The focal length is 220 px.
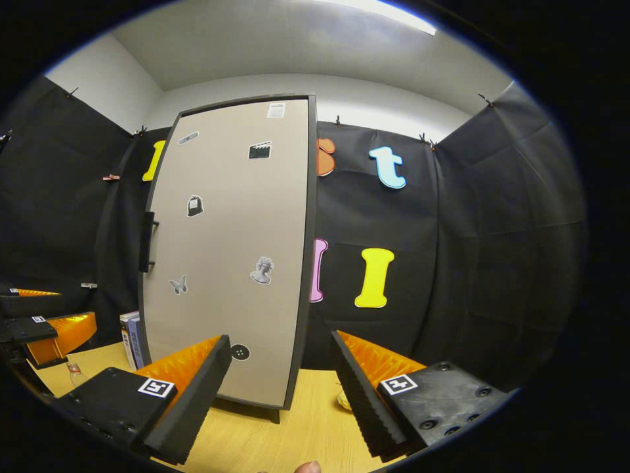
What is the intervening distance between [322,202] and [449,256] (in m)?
0.633

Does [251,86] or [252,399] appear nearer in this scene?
[252,399]

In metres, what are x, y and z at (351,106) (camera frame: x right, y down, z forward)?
(0.256, -0.857, 1.016)

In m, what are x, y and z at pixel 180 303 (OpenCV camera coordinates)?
(-0.247, 0.144, 0.317)

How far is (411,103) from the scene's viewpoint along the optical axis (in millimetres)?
1076

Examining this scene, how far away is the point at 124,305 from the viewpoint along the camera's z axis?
0.623 meters

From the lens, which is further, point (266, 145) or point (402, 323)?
point (402, 323)

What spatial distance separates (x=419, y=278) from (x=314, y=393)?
700 millimetres

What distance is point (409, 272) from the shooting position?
2.904 ft

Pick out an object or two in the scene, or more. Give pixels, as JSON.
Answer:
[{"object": "strip light", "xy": [380, 16]}]

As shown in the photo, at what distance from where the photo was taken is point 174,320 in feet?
1.023

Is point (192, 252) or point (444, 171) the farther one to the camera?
point (444, 171)

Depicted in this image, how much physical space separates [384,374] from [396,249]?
87.0 centimetres

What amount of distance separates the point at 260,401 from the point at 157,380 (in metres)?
0.405

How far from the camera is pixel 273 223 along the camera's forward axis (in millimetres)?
340

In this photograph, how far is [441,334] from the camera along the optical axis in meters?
0.702

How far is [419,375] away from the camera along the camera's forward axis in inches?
2.72

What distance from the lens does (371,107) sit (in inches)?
40.53
